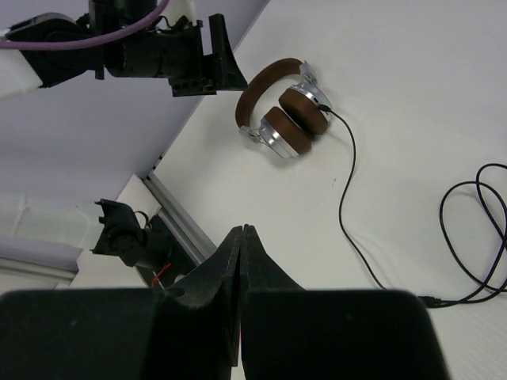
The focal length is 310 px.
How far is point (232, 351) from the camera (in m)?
0.057
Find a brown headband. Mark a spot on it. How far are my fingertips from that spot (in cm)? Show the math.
Where the fingertips would meet: at (244, 232), depth ≈ 14.9 cm
Brown headband: at (287, 66), depth ≈ 54.7 cm
Ahead = object depth - fingertip depth = 54.7 - 14.9 = 39.8 cm
Right of the fingertips ≈ 6.3 cm
Down from the fingertips ≈ -23.9 cm
Total distance = √(ahead² + right² + down²) = √(39.8² + 6.3² + (-23.9)²) = 46.9 cm
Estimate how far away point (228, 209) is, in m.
0.530
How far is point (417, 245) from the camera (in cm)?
33.0
